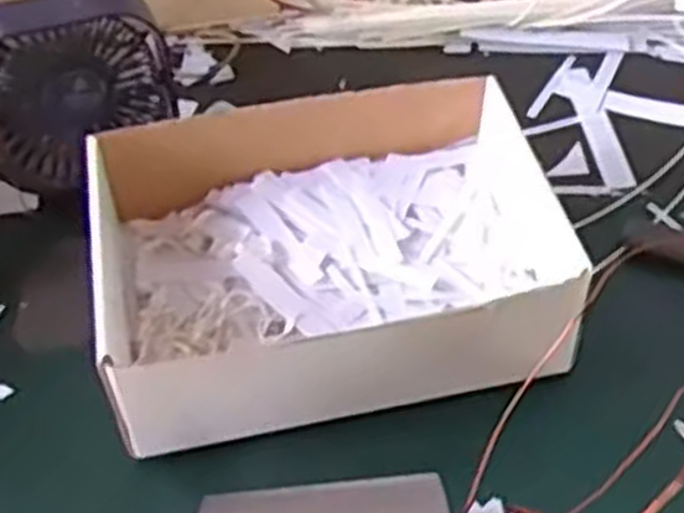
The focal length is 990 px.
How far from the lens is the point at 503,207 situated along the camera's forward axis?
59.3 centimetres

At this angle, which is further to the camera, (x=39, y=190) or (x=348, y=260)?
(x=39, y=190)

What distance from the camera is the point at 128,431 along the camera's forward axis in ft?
1.638

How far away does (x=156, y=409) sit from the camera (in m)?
0.491

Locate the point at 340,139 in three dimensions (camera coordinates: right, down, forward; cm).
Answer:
(-0.1, -7.3, 61.9)

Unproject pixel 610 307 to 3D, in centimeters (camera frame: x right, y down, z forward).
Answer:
(14.9, 2.9, 53.9)

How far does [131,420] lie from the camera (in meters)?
0.493

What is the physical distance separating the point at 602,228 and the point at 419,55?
23.2 cm

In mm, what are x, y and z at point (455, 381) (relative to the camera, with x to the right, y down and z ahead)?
(59, 65, 514)

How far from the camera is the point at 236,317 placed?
0.543 meters

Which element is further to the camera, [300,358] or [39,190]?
[39,190]

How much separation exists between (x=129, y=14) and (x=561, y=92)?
31.2 cm

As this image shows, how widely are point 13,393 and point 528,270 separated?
11.65 inches

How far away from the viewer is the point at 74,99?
62.6 centimetres

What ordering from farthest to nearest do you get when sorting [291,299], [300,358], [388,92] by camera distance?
[388,92] > [291,299] > [300,358]

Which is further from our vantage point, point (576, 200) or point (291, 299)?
point (576, 200)

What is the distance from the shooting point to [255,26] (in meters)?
0.774

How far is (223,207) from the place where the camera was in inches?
23.63

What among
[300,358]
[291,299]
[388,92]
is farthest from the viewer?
[388,92]

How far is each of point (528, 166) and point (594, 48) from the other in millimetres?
208

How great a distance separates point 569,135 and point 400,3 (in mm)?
201

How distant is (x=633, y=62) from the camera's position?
74.3 centimetres

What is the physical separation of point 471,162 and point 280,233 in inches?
5.26
